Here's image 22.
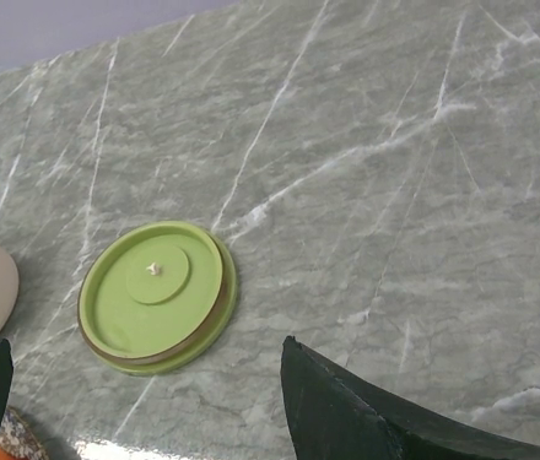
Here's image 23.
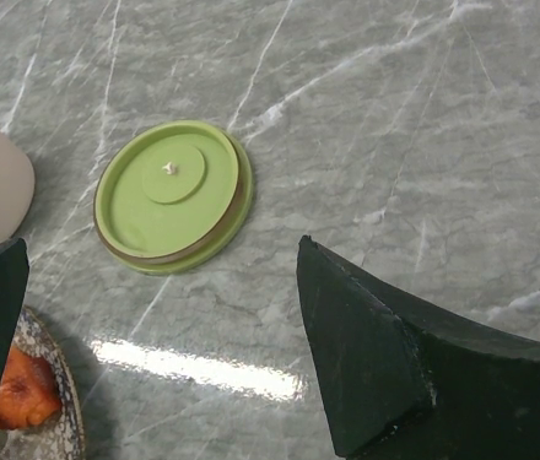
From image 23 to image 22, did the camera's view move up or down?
up
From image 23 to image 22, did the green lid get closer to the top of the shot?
no
